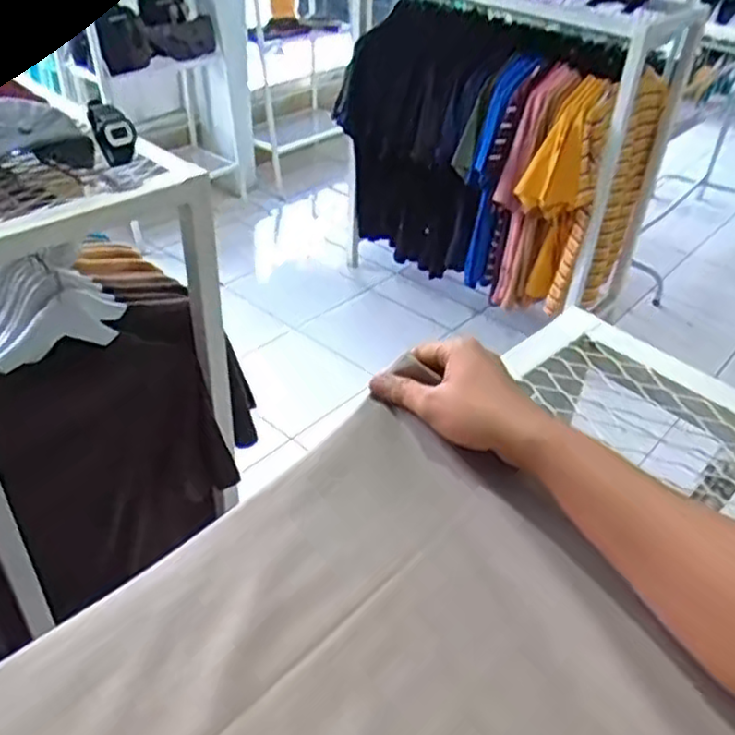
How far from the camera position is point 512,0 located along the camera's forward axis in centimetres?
203.7

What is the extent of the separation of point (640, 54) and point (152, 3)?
1735mm

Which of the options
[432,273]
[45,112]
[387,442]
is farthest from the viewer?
[432,273]

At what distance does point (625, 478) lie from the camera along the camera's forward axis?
0.44 m

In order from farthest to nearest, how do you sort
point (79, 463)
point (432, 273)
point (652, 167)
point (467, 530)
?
1. point (432, 273)
2. point (652, 167)
3. point (79, 463)
4. point (467, 530)

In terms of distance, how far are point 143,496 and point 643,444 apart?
0.79m

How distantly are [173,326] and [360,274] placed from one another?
179.1 centimetres

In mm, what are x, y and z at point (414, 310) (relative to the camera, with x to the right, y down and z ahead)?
(176, -215, 2723)

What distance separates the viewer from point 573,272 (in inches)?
86.29

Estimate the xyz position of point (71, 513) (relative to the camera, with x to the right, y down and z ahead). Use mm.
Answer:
(-420, 208, 1021)

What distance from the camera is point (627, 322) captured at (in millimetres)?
2552

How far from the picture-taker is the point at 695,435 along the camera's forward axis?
58.1 centimetres

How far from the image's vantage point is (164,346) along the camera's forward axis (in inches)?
41.43

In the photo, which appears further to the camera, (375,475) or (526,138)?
(526,138)

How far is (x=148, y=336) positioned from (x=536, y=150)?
1.33m

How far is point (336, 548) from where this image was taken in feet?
1.53

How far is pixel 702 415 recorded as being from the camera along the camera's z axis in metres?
0.60

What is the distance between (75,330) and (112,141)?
0.870 ft

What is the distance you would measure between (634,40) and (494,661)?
1730 mm

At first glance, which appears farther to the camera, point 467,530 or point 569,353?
point 569,353

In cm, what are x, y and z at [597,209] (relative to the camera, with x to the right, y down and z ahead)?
(65.1, -44.7, 203.3)

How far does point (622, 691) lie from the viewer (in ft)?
1.31
